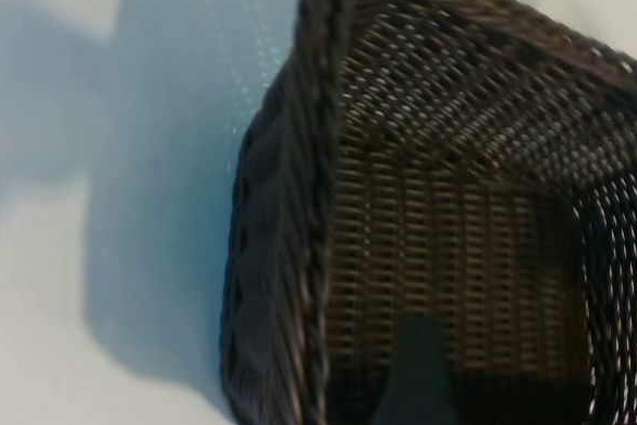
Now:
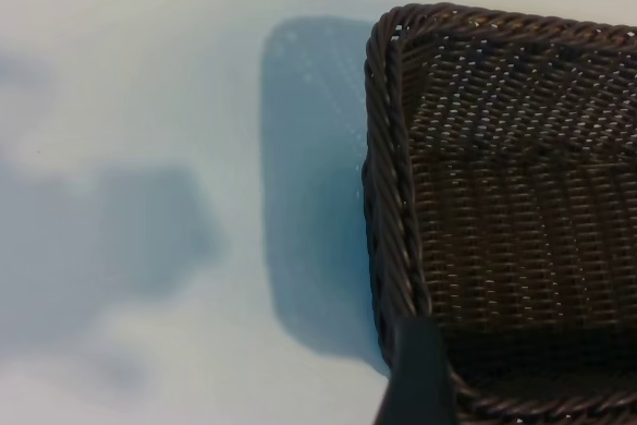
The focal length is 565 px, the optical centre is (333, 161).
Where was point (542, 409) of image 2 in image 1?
out of view
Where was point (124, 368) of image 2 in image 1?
out of view
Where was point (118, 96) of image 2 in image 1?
out of view
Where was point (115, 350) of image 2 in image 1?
out of view
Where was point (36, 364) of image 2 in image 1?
out of view
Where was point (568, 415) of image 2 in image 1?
out of view
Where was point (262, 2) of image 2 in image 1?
out of view
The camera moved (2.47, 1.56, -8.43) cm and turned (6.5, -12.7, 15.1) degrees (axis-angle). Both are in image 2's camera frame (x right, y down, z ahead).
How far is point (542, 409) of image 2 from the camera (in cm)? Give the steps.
Match in image 1: out of view, so can't triangulate
Depth by eye ≈ 15.9 cm
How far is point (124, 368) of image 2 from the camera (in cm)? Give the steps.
Match in image 1: out of view, so can't triangulate
Depth by eye ≈ 20.2 cm
